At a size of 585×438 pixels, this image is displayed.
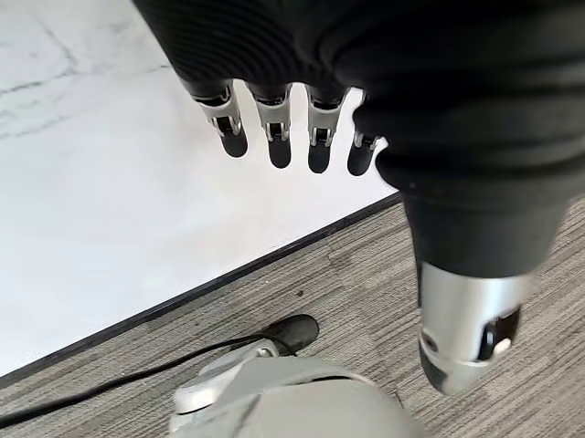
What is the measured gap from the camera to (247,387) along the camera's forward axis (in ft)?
0.544

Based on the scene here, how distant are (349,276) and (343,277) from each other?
0.014m

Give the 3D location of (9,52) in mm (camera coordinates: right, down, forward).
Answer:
(-158, -100, 154)

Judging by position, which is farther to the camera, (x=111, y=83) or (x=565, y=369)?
(x=565, y=369)

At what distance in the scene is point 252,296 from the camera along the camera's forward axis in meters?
0.556

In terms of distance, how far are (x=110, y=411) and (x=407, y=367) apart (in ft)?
1.771

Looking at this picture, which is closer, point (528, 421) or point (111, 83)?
point (111, 83)

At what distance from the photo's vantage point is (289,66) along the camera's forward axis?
70mm

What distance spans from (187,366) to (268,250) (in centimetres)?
25.9

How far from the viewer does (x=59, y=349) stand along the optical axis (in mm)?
481

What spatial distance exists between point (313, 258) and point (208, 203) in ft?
0.887

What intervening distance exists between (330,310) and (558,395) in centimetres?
50.7

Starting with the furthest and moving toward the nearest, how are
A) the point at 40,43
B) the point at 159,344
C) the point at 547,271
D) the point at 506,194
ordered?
the point at 547,271, the point at 159,344, the point at 40,43, the point at 506,194

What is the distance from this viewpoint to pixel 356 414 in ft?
0.411

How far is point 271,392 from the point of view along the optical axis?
0.480ft

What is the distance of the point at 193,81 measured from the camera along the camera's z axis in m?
0.091

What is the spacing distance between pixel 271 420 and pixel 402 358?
0.511 meters

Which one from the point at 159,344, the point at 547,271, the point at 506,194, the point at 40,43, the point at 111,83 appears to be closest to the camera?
the point at 506,194

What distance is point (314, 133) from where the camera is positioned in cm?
17.2

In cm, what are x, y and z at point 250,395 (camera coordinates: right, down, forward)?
(-2.5, 8.4, 15.1)

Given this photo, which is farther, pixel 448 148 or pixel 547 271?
pixel 547 271

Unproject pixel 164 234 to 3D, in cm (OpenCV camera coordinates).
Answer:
(-18.3, -0.1, 39.3)

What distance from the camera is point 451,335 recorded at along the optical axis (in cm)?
8.7
